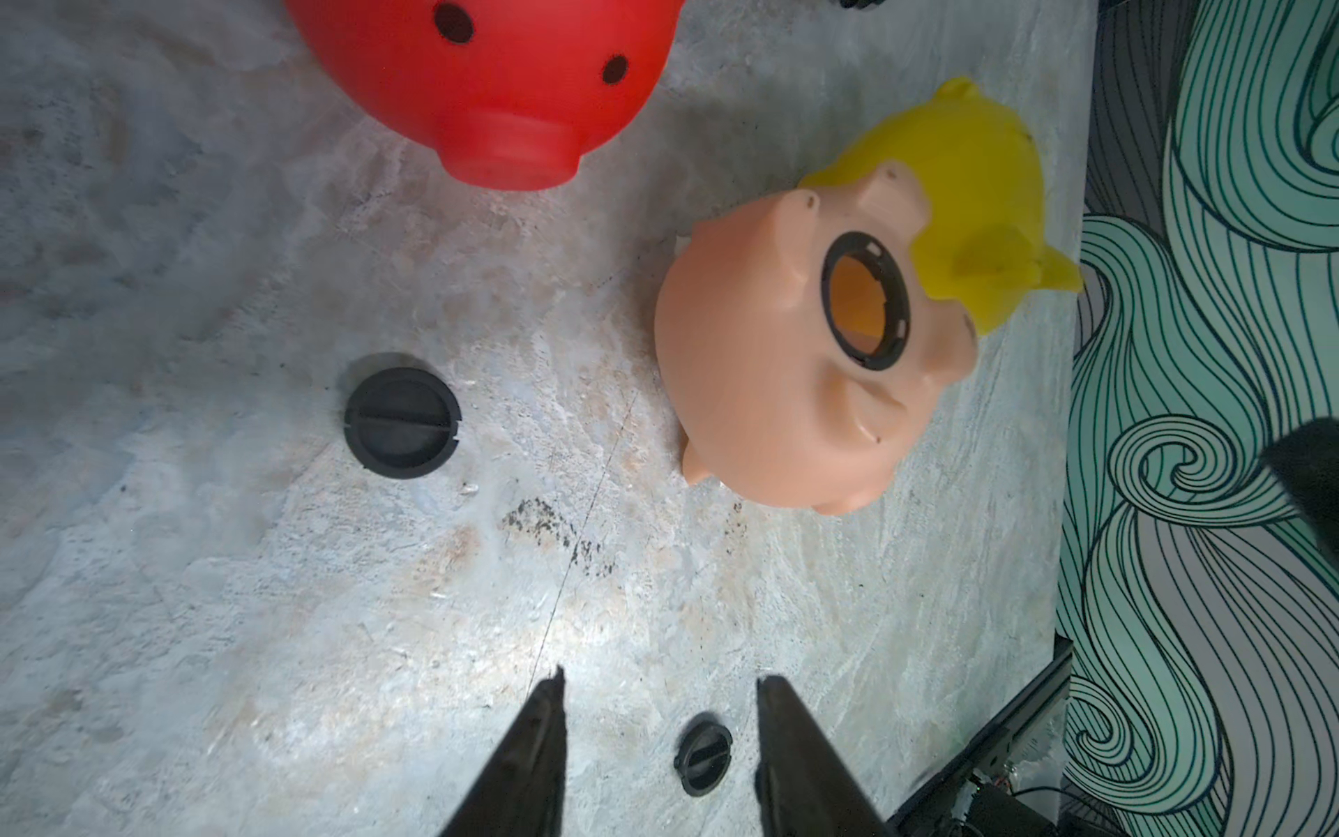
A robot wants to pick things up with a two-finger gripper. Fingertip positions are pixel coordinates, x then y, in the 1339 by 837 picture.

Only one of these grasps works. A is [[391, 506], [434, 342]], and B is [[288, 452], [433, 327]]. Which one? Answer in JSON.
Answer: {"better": "A", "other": "slips"}

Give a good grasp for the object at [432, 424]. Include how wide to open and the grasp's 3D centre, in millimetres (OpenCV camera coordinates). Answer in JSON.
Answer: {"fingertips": [[334, 488], [466, 362]], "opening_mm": 58, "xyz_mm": [-90, -2, 165]}

